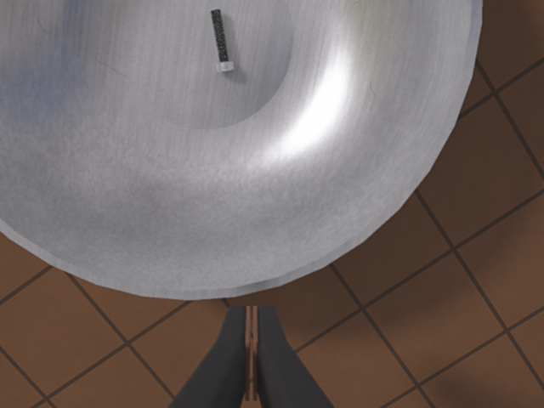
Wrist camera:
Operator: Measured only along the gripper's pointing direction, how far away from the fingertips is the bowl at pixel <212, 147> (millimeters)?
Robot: 65mm from the fingertips.
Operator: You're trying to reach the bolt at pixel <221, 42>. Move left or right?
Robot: Easy: left.
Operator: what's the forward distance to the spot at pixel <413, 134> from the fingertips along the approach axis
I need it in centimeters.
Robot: About 3.0cm.
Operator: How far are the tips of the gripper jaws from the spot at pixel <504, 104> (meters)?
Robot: Looks like 0.133m.
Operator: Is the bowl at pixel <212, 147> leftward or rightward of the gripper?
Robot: Pretty sure it's left.
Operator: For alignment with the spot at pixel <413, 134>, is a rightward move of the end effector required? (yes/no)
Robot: Yes.
